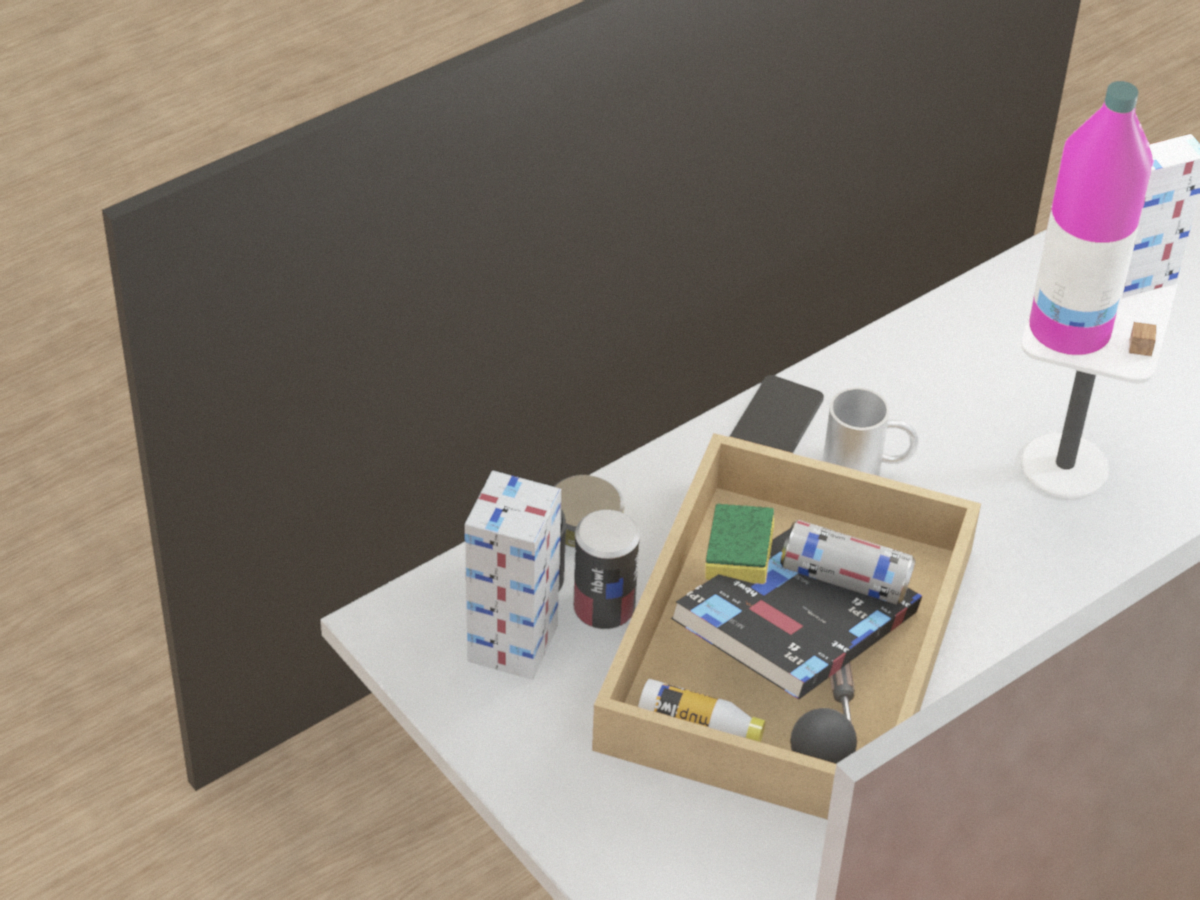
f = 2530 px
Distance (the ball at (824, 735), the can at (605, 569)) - 1 ft
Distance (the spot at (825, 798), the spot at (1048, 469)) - 2 ft
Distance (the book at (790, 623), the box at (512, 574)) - 1 ft
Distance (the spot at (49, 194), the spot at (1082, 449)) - 7 ft
